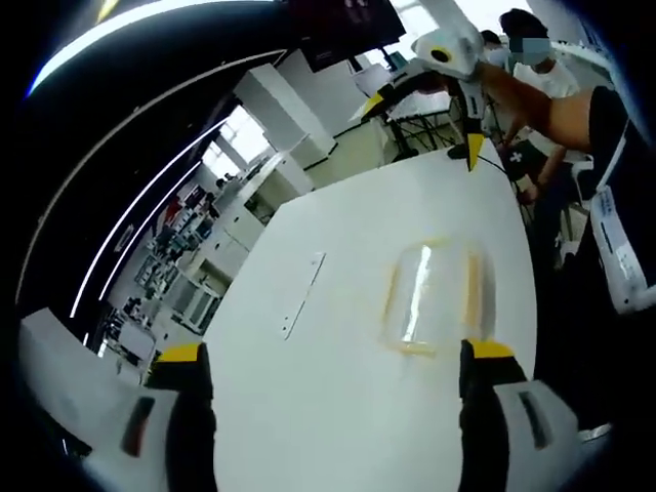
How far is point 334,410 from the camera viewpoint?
1.088ft

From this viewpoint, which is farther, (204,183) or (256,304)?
(204,183)

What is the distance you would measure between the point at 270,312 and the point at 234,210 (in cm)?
243.6

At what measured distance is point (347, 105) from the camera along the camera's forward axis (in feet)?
13.346

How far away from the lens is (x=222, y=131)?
4777 mm

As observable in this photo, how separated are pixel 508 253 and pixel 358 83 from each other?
0.795m

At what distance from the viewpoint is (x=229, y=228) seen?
2310 millimetres

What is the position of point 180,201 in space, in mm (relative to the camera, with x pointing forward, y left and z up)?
(5057, 4434, 1265)

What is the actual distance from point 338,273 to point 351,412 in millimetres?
371

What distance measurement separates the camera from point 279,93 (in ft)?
11.177

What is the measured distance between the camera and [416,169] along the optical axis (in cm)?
69.7

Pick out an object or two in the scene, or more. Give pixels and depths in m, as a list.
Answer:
- white table (338, 267): 0.615 m

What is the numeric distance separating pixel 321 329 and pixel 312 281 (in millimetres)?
179

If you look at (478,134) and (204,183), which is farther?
(204,183)

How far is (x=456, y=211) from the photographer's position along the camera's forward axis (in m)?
0.473

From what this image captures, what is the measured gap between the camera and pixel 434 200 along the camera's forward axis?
0.548 meters

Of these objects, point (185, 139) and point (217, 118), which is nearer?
point (185, 139)

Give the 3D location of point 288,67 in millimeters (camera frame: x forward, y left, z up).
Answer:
(3626, 1027, 4070)
